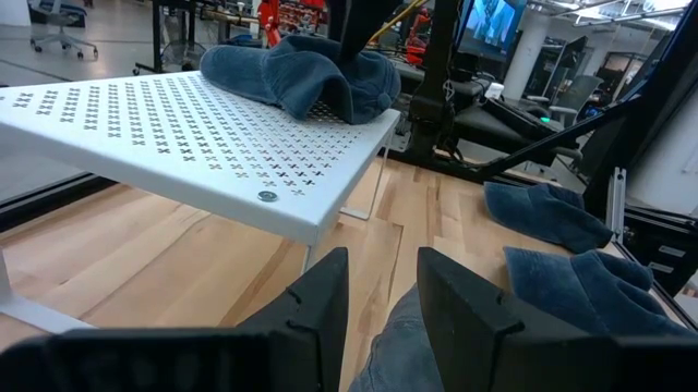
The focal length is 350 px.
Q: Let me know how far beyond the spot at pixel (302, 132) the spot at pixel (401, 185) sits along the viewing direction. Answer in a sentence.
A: The front-to-back separation from the spot at pixel (302, 132) back to the spot at pixel (401, 185) is 27.2 cm.
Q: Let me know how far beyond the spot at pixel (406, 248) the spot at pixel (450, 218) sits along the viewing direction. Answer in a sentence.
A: The front-to-back separation from the spot at pixel (406, 248) back to the spot at pixel (450, 218) is 7.9 cm.
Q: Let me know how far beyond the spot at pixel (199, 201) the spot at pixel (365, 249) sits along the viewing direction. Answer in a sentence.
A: The front-to-back separation from the spot at pixel (199, 201) back to the spot at pixel (365, 249) is 21.0 cm.
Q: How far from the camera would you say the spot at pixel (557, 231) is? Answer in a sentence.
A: The camera sees the spot at pixel (557, 231) at a depth of 47.7 cm.
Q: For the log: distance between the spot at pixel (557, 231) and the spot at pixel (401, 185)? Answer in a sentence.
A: A straight line from the spot at pixel (557, 231) to the spot at pixel (401, 185) would be 22.3 cm long.
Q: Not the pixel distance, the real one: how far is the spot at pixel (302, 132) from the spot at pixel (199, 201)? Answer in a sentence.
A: The spot at pixel (302, 132) and the spot at pixel (199, 201) sit about 11.4 cm from each other.
